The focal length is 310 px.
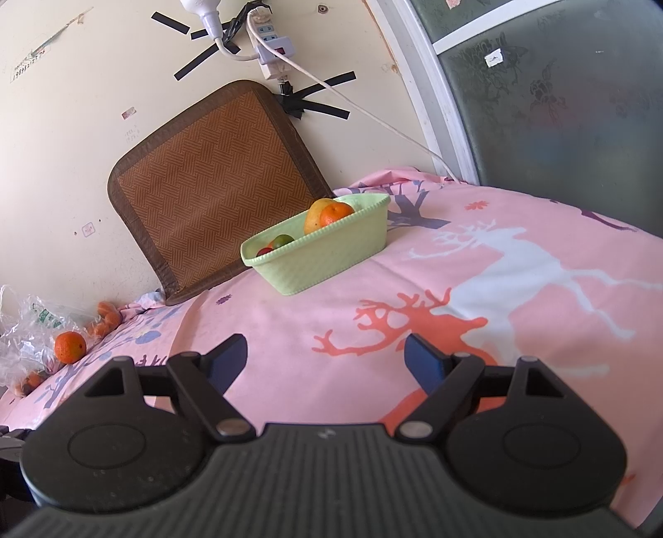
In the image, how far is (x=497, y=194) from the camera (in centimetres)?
35.5

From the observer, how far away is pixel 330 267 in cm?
32.3

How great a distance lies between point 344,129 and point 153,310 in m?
0.53

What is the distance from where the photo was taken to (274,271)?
1.001ft

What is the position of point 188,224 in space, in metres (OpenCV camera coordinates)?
(-0.266, -0.080, 0.564)

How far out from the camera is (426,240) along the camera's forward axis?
0.32m

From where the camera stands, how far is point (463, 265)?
241 millimetres

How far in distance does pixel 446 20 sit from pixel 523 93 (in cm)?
19.1

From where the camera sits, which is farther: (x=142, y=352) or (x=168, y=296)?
(x=168, y=296)

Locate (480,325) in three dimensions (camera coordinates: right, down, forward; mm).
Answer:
(98, 38, 174)

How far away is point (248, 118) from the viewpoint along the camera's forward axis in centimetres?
52.8

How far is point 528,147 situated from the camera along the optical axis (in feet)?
1.23

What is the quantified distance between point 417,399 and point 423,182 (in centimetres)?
47.9

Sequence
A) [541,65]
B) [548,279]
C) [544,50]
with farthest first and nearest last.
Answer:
[541,65] → [544,50] → [548,279]

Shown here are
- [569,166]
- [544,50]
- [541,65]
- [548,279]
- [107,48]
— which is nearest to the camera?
[548,279]

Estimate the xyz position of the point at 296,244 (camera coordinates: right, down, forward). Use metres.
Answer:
(-0.026, -0.019, 0.294)

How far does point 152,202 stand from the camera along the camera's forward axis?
54.1 cm

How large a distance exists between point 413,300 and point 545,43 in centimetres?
36.9

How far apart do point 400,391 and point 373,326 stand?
0.07 metres

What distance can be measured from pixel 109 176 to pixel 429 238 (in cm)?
61.1

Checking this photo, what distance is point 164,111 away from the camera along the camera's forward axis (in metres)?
0.51

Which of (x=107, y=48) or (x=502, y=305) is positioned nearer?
(x=502, y=305)

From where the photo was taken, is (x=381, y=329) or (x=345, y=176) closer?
(x=381, y=329)
